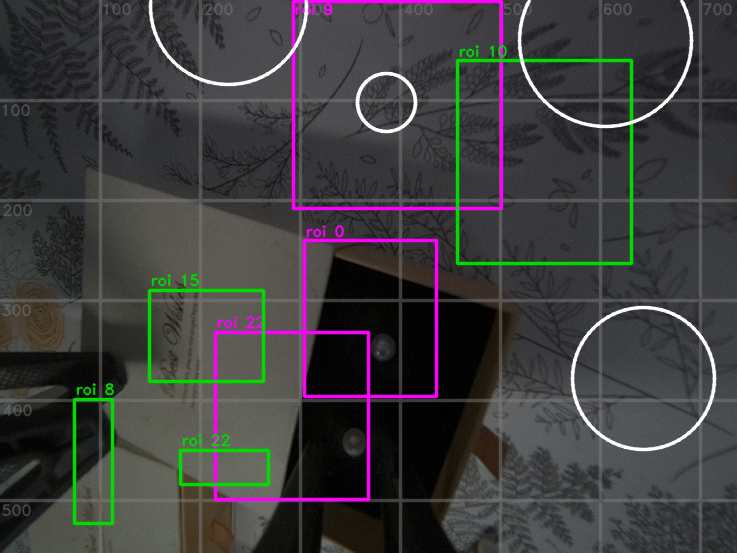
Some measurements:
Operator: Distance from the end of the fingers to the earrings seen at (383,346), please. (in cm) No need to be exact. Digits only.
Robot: 3
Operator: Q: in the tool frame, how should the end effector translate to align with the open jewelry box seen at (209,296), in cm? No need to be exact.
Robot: 5 to the left, 4 up
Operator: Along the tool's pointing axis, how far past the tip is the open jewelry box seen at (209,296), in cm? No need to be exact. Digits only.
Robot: 2
